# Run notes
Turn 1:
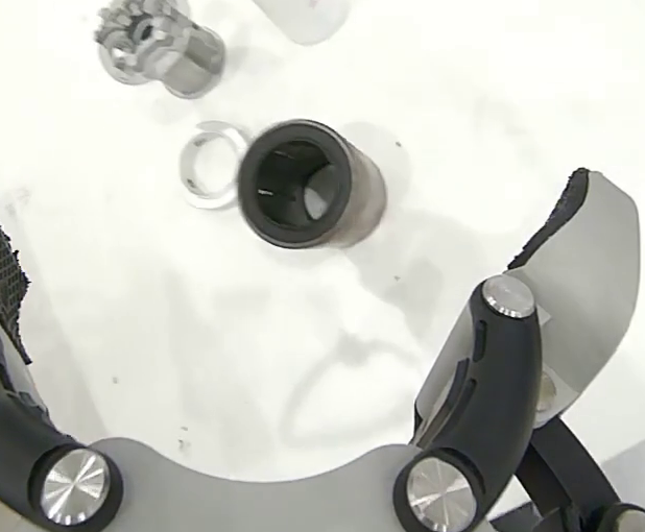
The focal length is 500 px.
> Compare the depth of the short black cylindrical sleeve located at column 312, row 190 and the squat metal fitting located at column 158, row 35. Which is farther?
It would be the short black cylindrical sleeve.
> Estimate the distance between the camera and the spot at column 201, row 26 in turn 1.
About 27.8 centimeters.
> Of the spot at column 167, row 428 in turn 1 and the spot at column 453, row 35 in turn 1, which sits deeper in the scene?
It's the spot at column 167, row 428 in turn 1.
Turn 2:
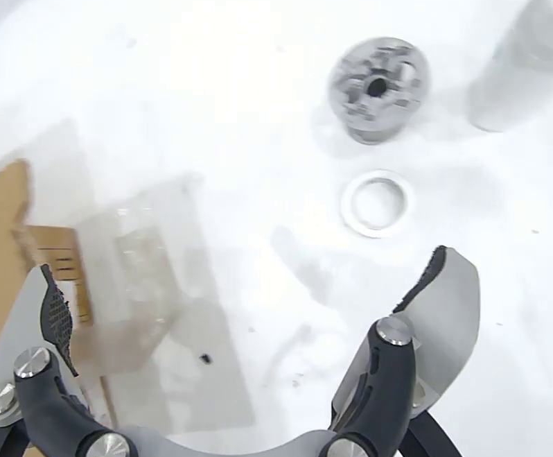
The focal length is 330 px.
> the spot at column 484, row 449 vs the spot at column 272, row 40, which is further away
the spot at column 272, row 40
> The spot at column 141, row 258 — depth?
Estimated at 31.4 centimeters.
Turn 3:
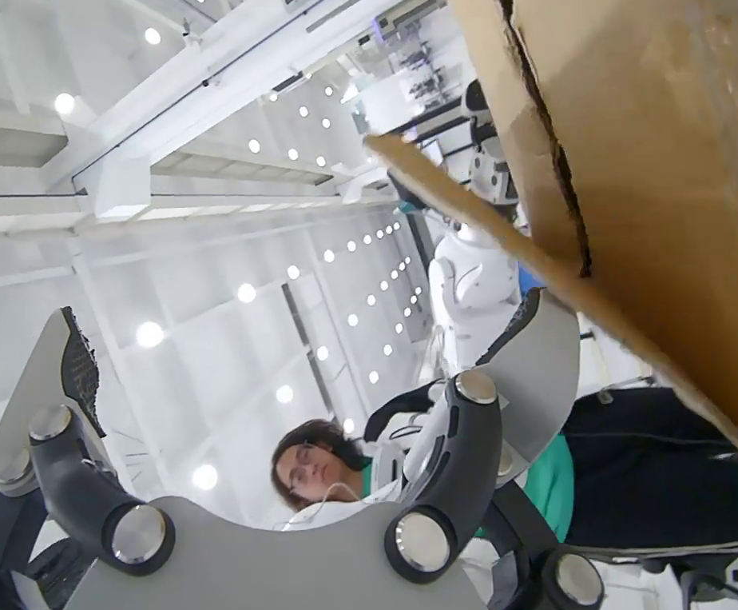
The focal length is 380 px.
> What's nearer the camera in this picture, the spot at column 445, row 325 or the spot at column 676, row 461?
Looks like the spot at column 445, row 325.
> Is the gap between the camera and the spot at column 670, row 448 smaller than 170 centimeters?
Yes
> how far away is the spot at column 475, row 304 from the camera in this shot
Close to 54.6 centimeters.
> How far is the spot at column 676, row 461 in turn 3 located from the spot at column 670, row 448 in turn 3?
They're about 2.5 centimeters apart.
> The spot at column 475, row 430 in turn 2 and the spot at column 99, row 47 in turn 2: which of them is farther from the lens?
Looks like the spot at column 99, row 47 in turn 2.
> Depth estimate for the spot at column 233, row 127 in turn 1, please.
Estimated at 26.8 centimeters.
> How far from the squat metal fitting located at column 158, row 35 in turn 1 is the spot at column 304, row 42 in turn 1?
That's roughly 7.8 centimeters.
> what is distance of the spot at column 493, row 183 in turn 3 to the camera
45.5 centimeters or so.
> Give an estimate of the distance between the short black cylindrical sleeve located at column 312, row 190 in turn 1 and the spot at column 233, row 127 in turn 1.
Somewhere around 5.9 centimeters.
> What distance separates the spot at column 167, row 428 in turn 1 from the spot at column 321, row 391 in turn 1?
About 9.3 centimeters apart.
